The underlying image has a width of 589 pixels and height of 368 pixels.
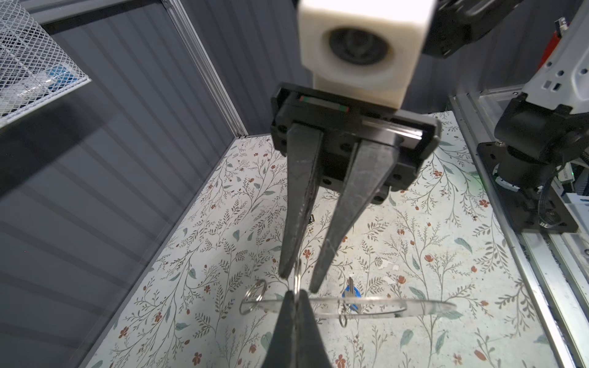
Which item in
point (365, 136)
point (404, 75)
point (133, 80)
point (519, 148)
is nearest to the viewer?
point (404, 75)

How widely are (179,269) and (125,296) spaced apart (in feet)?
0.512

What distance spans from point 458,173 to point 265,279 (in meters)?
0.433

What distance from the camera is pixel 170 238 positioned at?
556 mm

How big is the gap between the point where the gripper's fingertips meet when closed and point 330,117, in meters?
0.092

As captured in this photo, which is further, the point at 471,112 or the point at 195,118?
the point at 195,118

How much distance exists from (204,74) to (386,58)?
0.796 m

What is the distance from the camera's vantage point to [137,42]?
52.0 cm

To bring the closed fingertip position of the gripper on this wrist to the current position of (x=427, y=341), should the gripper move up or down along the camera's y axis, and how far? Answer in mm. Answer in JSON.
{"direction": "down", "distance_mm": 143}

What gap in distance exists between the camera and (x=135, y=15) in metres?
0.516

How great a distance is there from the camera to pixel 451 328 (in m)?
0.272

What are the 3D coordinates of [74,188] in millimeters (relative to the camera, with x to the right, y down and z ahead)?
(-442, 7, 414)

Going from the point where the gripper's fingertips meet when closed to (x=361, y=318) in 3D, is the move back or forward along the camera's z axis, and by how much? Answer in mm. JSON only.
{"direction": "forward", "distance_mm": 215}

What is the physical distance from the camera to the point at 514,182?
1.140 feet

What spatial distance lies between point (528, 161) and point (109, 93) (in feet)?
2.660

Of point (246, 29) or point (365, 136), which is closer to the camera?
point (365, 136)

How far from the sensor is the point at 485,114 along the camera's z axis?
1.636ft

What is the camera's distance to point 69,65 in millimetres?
325

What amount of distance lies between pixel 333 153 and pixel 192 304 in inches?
17.00

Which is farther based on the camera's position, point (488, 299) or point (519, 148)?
point (519, 148)

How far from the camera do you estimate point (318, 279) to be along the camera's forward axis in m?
0.106

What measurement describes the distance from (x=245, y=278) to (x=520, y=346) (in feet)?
1.316

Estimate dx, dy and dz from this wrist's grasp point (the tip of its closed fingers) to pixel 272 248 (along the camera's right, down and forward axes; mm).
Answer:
(-46, 76, 343)

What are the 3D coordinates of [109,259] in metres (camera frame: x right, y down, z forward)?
(-0.419, 0.159, 0.466)

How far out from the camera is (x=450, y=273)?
12.30 inches

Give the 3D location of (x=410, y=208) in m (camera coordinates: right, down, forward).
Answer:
(0.223, 0.044, 0.400)

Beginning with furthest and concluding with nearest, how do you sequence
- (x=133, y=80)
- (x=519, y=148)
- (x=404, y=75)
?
1. (x=133, y=80)
2. (x=519, y=148)
3. (x=404, y=75)
